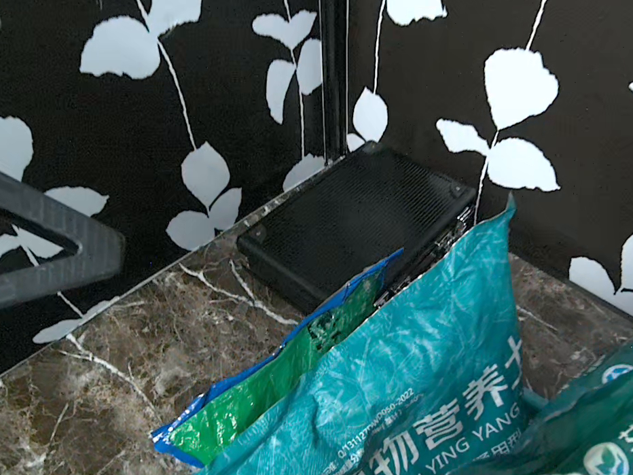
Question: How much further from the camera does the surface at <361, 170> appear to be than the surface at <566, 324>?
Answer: 13.4 centimeters.

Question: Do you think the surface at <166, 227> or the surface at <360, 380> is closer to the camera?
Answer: The surface at <360, 380>.

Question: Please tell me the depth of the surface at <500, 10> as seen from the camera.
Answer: 55.7 centimeters.

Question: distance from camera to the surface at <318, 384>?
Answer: 23.9 centimeters.

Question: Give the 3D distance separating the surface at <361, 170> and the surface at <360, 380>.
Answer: 48.0 centimeters.

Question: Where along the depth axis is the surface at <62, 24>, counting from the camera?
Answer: 50.4 centimeters.

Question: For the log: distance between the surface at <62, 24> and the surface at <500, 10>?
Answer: 47.5 centimeters.

